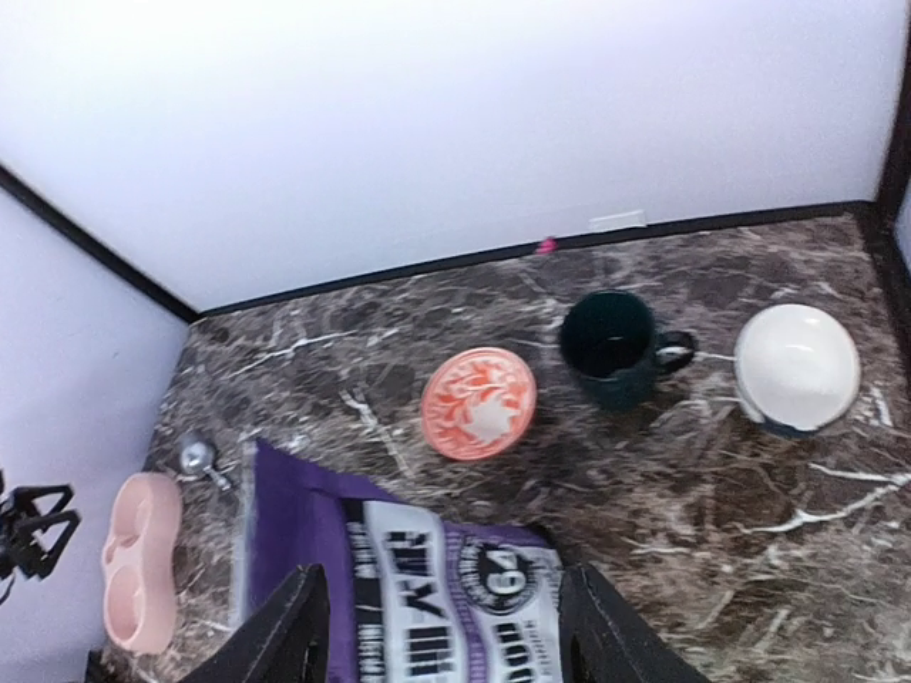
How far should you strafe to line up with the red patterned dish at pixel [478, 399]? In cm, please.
Right: 3.6 centimetres
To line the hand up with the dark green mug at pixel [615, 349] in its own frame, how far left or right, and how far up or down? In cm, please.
Right: 16.7 centimetres / down: 11.5 centimetres
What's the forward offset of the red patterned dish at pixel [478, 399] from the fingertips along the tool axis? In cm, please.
Approximately 36.8 centimetres
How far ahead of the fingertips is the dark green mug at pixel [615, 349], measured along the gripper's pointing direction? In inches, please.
Approximately 13.7 inches
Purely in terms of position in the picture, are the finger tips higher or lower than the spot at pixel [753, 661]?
Higher
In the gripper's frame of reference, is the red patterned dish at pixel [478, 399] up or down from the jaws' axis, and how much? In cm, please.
Down: 18.3 centimetres
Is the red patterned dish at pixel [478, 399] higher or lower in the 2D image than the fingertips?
Higher
